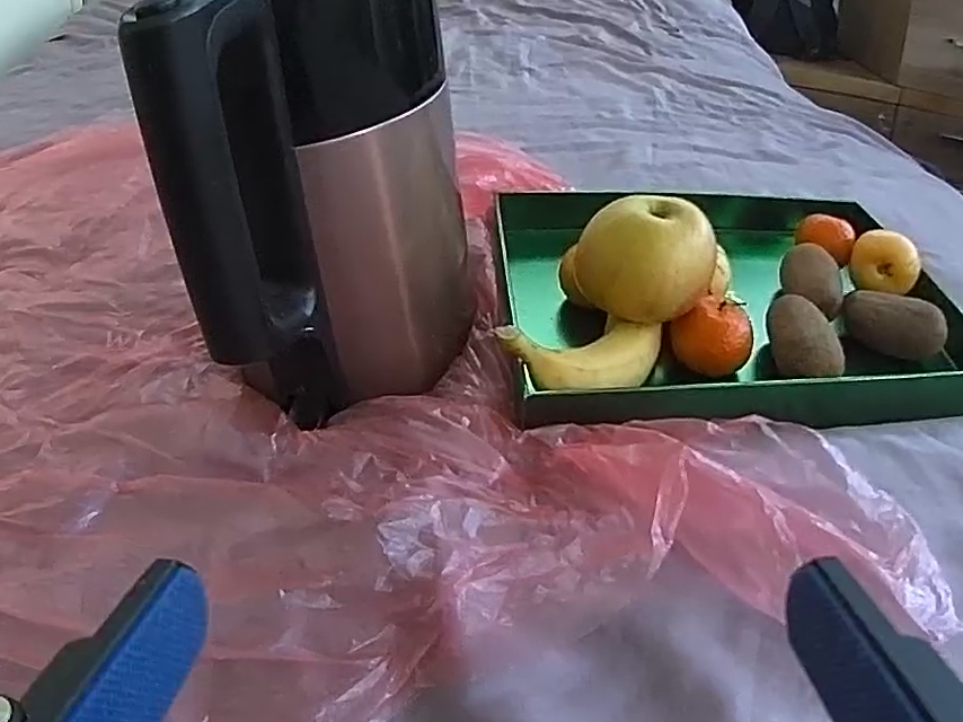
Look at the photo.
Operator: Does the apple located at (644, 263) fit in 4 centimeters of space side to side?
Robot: no
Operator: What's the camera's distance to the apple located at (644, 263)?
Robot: around 33.8 centimeters
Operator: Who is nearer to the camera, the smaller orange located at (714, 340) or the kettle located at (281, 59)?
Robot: the kettle
